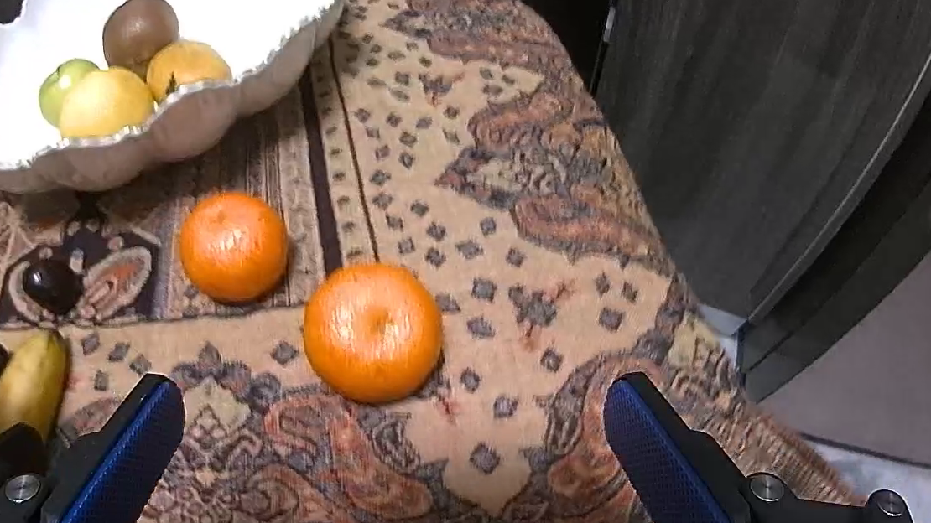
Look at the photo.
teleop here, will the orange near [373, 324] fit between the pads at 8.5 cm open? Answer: Yes
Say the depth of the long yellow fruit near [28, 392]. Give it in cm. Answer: 16.3
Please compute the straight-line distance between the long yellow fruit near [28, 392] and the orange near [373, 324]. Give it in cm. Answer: 14.4
